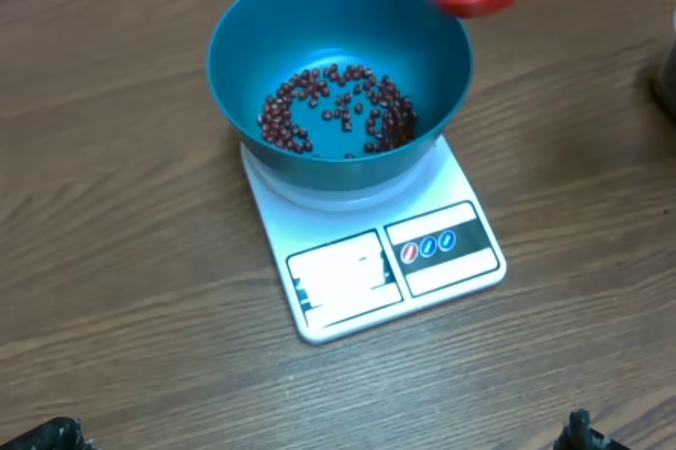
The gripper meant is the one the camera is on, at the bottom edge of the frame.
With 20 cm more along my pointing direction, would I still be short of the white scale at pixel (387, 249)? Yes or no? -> Yes.
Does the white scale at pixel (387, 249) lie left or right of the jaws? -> Right.
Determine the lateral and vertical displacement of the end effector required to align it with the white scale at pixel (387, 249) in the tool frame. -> Right by 4.3 cm, down by 6.4 cm.
